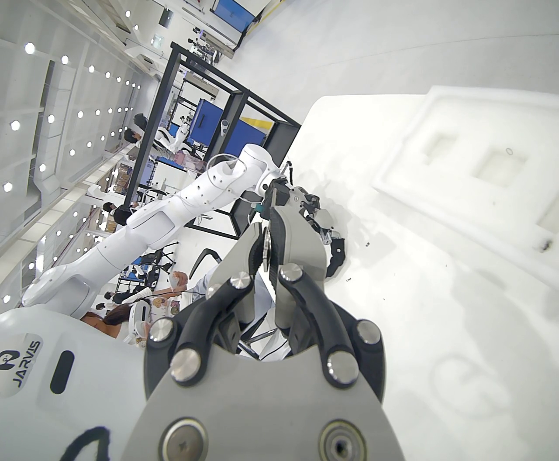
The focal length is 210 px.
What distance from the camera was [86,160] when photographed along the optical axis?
5.27 metres

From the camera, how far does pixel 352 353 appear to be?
0.06 metres

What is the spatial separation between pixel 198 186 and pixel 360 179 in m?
0.39

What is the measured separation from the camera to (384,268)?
14.93 inches

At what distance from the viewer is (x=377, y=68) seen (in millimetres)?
1290

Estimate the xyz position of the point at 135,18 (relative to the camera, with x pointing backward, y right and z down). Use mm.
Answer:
(-4572, -3331, -4938)

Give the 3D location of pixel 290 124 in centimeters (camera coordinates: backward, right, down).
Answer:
(-121.6, 10.2, -57.3)

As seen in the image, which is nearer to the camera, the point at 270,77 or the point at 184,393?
the point at 184,393

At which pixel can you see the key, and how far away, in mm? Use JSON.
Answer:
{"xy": [264, 245], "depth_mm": 116}

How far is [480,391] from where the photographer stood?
0.22m

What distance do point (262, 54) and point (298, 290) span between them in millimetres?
4515

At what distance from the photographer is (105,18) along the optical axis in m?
3.98

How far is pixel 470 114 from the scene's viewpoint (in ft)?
0.96

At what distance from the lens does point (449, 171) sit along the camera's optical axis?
0.30 metres

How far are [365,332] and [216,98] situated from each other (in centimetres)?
503.3

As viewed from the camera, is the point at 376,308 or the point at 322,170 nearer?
the point at 376,308

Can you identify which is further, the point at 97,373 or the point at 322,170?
the point at 322,170

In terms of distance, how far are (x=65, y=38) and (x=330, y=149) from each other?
564.6 cm
